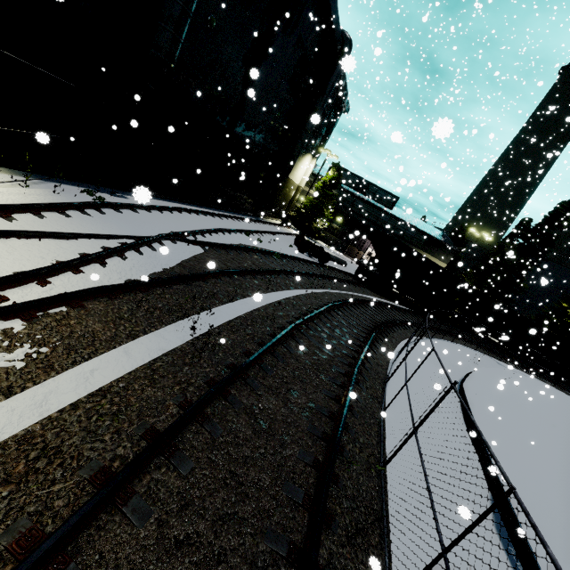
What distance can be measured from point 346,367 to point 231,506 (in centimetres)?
531

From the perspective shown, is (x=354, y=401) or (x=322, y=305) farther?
(x=322, y=305)

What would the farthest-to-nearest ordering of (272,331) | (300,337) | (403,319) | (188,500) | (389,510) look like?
(403,319), (300,337), (272,331), (389,510), (188,500)

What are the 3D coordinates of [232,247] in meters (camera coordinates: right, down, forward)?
(-2.34, -1.70, 12.77)

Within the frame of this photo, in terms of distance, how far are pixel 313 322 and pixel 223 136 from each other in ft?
46.9

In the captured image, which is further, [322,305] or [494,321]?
[494,321]

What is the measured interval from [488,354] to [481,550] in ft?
77.8

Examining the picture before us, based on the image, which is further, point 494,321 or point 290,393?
point 494,321

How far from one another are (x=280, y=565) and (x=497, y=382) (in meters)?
17.8

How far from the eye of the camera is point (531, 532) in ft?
18.2

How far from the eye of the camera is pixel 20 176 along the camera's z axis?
28.7 ft

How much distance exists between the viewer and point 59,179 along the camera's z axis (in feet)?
33.4

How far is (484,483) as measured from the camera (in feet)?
22.2

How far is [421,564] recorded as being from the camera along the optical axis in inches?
156

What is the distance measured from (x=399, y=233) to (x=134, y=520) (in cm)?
3998

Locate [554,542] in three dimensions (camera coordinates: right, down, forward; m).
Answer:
(5.31, 5.08, 5.62)

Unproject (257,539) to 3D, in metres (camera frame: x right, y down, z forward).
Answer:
(-0.29, 2.76, 3.09)

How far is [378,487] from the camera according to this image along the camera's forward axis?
4742mm

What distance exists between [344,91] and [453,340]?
2661cm

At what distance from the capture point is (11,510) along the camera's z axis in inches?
93.4

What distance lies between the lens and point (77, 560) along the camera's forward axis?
7.54 ft

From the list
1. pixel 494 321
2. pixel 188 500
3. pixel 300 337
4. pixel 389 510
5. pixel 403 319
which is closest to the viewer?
pixel 188 500

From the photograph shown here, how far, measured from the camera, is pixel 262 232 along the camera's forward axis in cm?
2078
